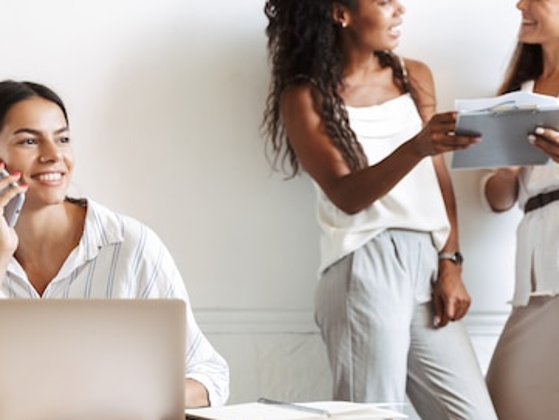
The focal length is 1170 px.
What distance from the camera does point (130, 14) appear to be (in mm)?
3445

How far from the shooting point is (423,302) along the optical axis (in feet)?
10.1

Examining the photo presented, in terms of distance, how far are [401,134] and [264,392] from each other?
2.89 ft

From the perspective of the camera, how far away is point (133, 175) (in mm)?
3429

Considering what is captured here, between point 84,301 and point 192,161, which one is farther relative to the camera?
point 192,161

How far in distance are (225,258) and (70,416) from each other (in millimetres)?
1668

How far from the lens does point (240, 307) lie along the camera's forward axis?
11.2 feet

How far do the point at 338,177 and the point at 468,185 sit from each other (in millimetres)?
604

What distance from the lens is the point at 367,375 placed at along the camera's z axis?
295 centimetres

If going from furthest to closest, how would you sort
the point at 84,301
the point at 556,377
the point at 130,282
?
1. the point at 556,377
2. the point at 130,282
3. the point at 84,301

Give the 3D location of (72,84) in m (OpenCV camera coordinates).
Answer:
(-0.61, -0.37, 3.44)

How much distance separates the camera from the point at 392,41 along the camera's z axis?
3.16 metres

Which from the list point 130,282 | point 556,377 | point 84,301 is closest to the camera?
point 84,301

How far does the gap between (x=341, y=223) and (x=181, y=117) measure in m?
0.64

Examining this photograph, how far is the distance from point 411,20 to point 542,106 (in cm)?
86

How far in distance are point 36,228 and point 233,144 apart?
1024mm

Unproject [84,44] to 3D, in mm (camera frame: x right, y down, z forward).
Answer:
(-575, -489, 3440)

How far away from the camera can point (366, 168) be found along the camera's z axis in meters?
2.99

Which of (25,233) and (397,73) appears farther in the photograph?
(397,73)

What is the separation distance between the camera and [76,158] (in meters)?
3.44

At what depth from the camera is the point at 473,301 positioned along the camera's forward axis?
3415 mm

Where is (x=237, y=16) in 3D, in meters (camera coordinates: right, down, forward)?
(-0.12, -0.57, 3.44)

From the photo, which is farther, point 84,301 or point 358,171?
point 358,171
